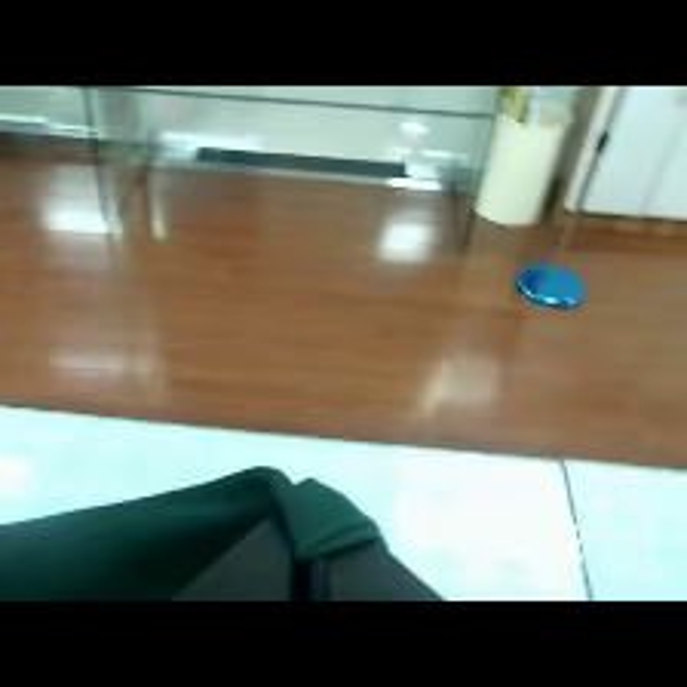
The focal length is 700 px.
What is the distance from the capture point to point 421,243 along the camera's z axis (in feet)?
4.379

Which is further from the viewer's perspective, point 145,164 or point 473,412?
point 145,164

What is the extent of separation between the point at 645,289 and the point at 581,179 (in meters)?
0.280

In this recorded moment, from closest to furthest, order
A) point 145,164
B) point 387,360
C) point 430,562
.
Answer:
point 430,562 < point 387,360 < point 145,164

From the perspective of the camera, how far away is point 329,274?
1.240 metres

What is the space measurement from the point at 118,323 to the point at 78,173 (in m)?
0.527

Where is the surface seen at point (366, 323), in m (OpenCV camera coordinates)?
(0.111, -0.095, 1.144)

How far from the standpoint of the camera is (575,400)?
40.78 inches

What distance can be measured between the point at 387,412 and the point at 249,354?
23.1 centimetres

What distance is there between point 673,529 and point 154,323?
769 millimetres

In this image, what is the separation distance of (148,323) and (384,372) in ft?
1.249

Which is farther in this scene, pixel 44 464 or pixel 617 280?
pixel 617 280

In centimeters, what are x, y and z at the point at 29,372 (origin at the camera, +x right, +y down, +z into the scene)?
(-39.0, -1.3, 101.9)

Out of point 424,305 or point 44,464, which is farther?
point 424,305

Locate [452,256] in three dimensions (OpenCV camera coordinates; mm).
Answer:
(287, -234, 1309)

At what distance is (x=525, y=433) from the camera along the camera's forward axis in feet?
3.205

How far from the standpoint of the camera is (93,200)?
1.392m

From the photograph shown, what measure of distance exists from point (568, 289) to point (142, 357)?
29.34 inches

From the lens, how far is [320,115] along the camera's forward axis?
4.818 ft

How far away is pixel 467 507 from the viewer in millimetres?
804

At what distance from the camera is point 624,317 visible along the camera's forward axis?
3.927 feet

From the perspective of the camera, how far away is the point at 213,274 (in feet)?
4.011

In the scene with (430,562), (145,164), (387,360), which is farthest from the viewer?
(145,164)
